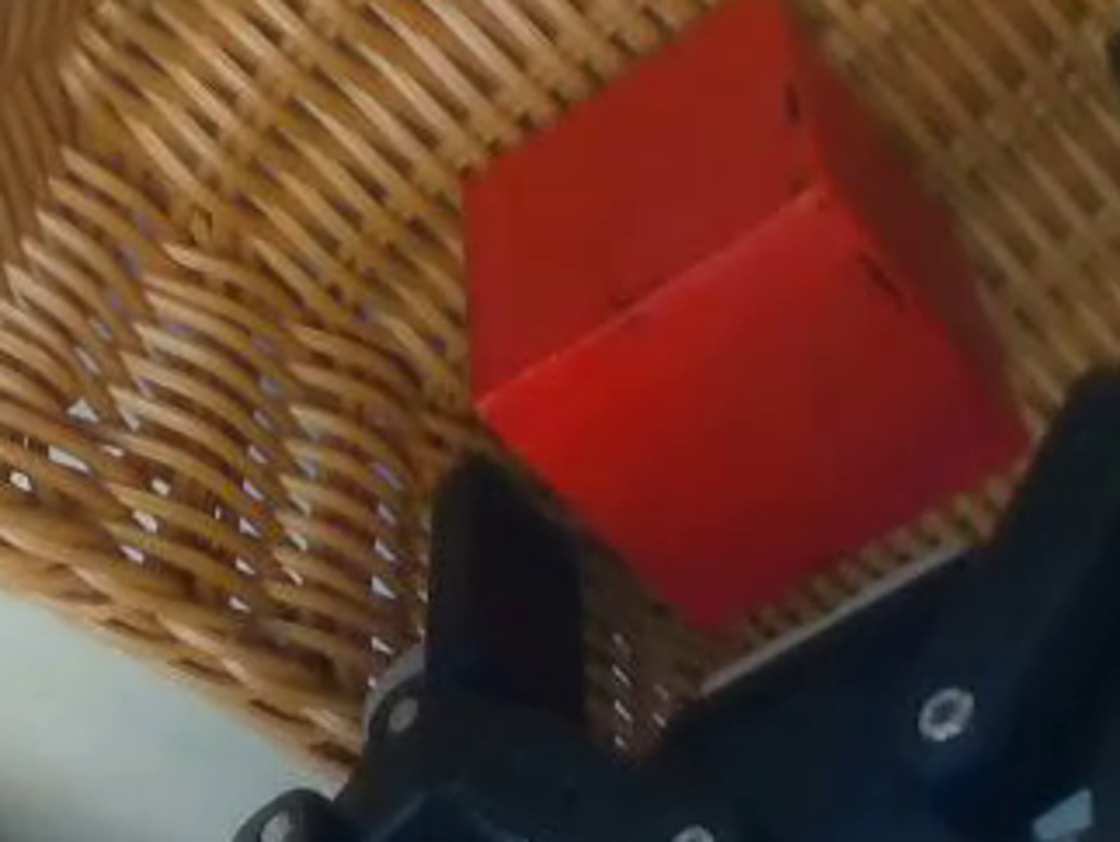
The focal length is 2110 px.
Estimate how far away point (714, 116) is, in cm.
25.2
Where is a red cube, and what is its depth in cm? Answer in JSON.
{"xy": [735, 360], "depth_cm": 24.5}
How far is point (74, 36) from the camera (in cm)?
26.7
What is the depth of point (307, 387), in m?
0.30
